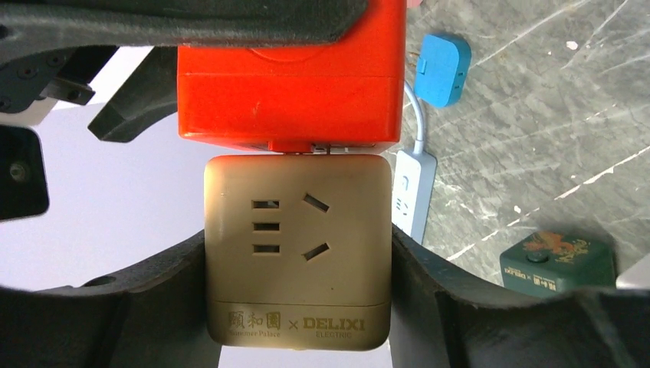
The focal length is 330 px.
(1) From where this photo was taken, how far away is the point at (97, 51)?
a: 0.149 m
b: 0.241 m
Solution: a
(2) Compared with the point at (514, 64), is the point at (213, 293) farther from the camera?
a: Yes
b: No
Solution: b
(3) Less than 0.12 m between the lens and the point at (234, 57)?
a: No
b: Yes
Solution: b
(4) 0.1 m — is the point at (592, 57) closer than that to the camera?
a: No
b: Yes
Solution: a
(5) Find the depth of the point at (363, 276).
a: 0.157 m
b: 0.093 m
c: 0.055 m
d: 0.033 m
Solution: b
(6) is the camera less than 0.04 m away from the point at (313, 27)
a: No
b: Yes
Solution: a
(7) If you measured straight from the point at (213, 293) to the point at (97, 51) with a ruler, what would you get?
a: 0.128 m
b: 0.059 m
c: 0.040 m
d: 0.087 m
Solution: a
(8) how far the point at (514, 64) from the point at (363, 276)
a: 0.265 m
b: 0.130 m
Solution: a
